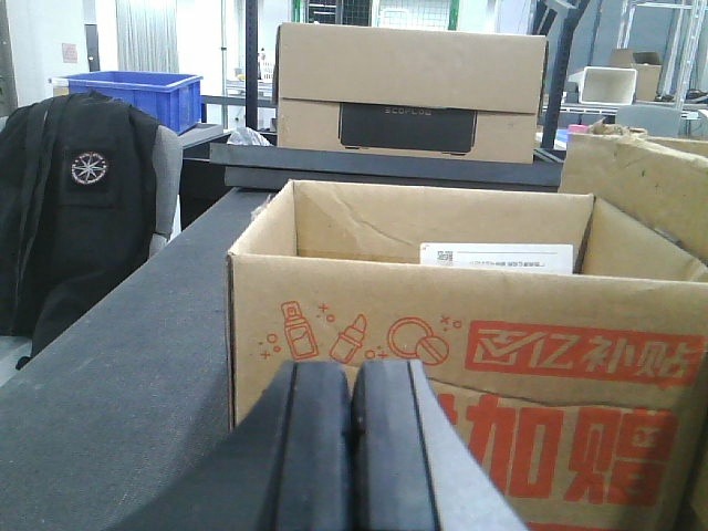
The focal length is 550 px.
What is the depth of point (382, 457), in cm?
7.4
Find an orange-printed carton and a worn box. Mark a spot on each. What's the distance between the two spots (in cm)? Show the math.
Orange-printed carton: at (569, 378), depth ≈ 22.3 cm
Worn box: at (448, 94), depth ≈ 95.4 cm
Offset across the image ≈ 32.6 cm
Depth offset = 95.4 - 22.3 = 73.1 cm
Distance = √(offset across the image² + depth offset²) = √(32.6² + 73.1²) = 80.0 cm
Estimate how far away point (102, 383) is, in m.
0.40
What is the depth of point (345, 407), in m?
0.09
